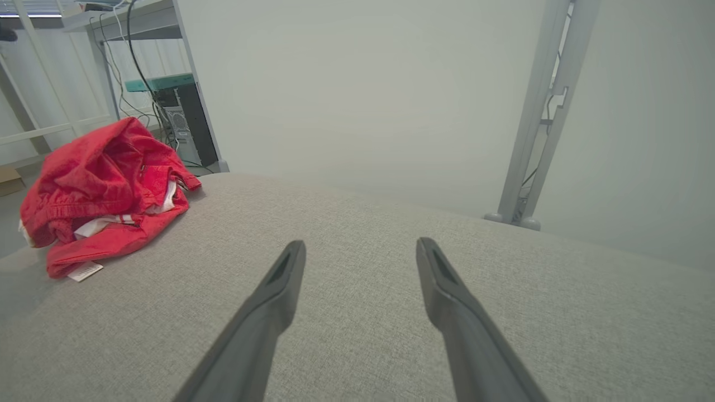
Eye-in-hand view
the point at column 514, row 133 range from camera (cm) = 53.3
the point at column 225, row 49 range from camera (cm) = 78.5
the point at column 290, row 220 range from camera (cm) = 35.6
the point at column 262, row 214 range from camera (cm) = 37.7
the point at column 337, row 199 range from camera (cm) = 42.7
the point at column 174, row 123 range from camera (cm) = 156.5
